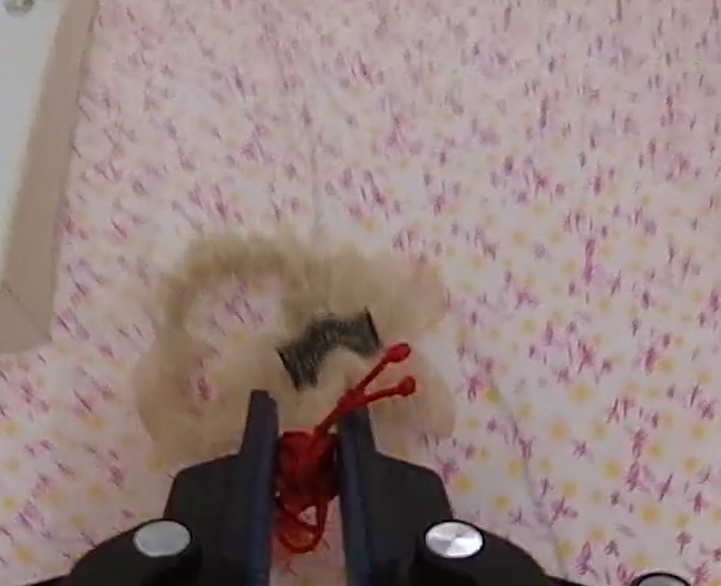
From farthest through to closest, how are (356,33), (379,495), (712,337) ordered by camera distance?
(356,33) → (712,337) → (379,495)

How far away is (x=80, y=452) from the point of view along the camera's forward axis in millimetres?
181

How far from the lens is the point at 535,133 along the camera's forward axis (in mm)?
243

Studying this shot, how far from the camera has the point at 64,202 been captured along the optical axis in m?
0.234

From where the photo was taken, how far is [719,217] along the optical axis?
0.217 m

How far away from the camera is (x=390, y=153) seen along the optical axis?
240 mm

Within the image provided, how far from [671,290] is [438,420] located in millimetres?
88

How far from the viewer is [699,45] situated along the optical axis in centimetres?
27.2

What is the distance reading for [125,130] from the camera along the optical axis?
0.832 feet

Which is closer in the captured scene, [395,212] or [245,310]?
[245,310]

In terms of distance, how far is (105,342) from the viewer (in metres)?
0.201

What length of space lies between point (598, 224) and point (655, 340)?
45 millimetres

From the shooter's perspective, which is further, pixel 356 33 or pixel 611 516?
pixel 356 33

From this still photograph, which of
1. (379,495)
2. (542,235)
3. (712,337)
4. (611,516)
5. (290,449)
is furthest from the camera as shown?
(542,235)

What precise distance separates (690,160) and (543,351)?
0.336ft

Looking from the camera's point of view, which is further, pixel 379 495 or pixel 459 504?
pixel 459 504

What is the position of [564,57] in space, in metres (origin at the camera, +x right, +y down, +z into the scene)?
(0.087, -0.097, 0.268)

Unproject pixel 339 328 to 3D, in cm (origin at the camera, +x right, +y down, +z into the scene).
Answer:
(-0.6, 0.9, 18.2)

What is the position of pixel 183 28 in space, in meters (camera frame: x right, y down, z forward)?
(-0.080, -0.121, 0.290)

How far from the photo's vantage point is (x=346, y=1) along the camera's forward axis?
0.967ft

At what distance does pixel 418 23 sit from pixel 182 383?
18.9 cm

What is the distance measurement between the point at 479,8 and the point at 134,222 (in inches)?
7.07

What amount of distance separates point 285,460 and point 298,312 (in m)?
0.074
